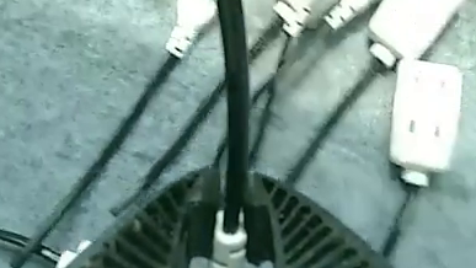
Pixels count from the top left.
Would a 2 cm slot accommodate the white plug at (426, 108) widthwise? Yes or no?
no

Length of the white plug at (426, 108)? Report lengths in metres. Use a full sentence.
The longest measurement of the white plug at (426, 108) is around 0.059 m.

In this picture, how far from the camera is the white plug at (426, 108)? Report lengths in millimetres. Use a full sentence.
From the viewpoint of this photo, the white plug at (426, 108) is 264 mm away.

